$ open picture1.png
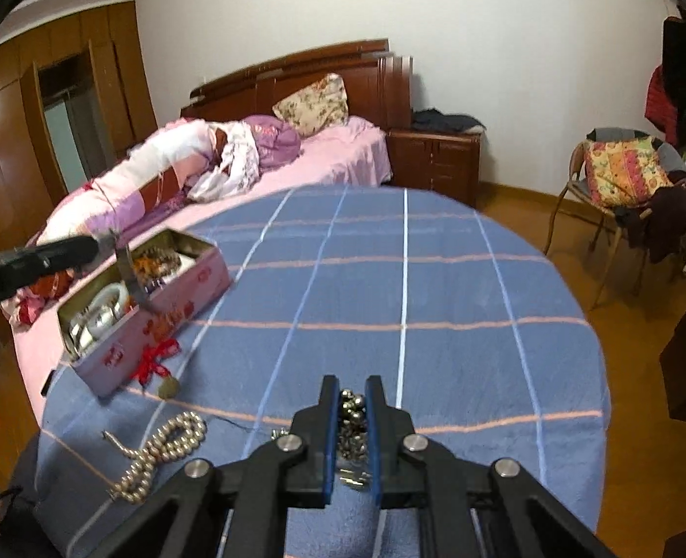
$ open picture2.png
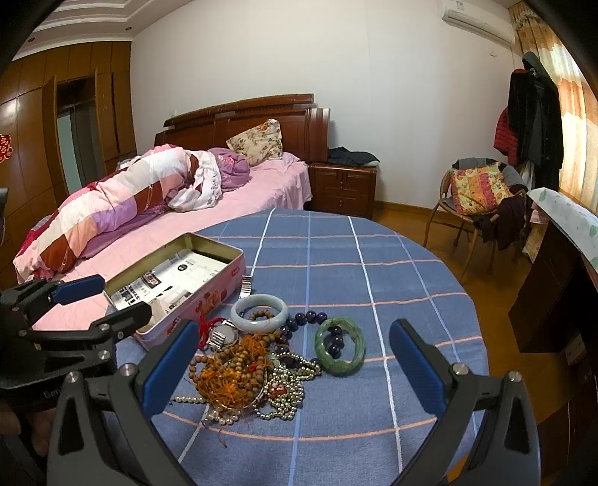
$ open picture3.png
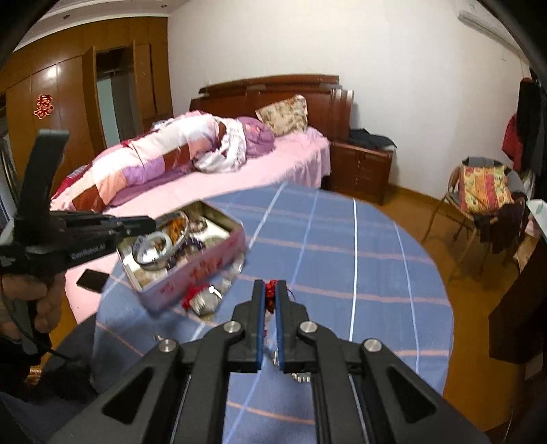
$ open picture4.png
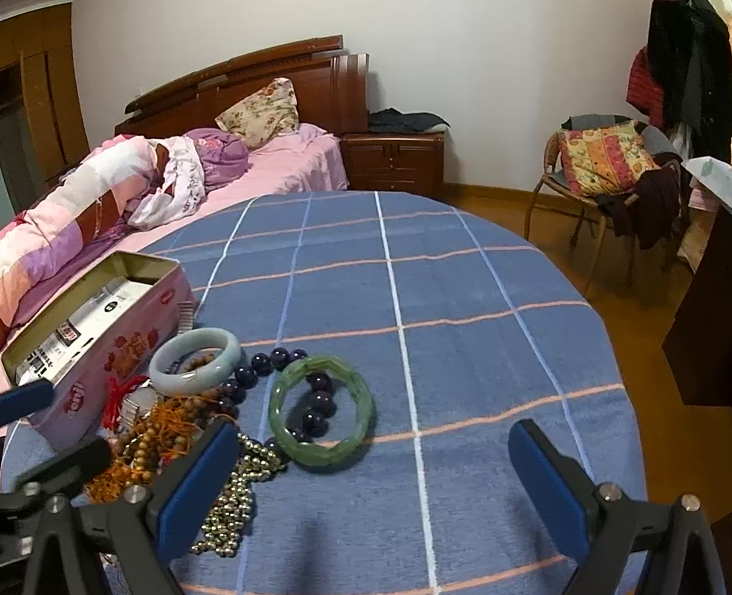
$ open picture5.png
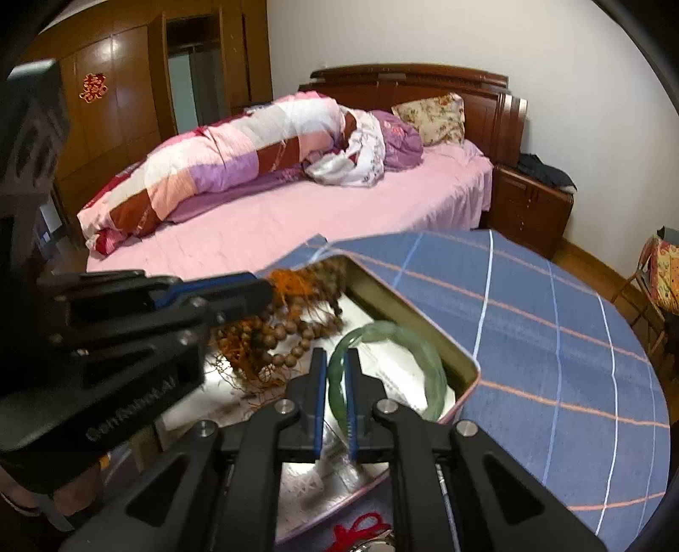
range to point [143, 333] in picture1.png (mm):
233
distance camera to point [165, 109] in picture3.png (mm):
2564
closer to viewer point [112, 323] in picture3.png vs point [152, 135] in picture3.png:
point [112, 323] in picture3.png
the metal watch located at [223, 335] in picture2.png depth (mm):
244
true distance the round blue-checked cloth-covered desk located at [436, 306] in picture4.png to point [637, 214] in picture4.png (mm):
1089
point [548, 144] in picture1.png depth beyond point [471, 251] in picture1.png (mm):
1174
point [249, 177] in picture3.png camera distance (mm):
991
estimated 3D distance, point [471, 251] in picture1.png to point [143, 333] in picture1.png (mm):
333
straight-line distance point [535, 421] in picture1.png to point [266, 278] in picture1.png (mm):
276
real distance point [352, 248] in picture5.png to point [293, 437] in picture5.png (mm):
243
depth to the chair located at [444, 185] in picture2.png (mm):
1198
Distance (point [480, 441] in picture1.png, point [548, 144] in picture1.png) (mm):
2063
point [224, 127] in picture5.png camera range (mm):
723
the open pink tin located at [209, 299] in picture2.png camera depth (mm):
289
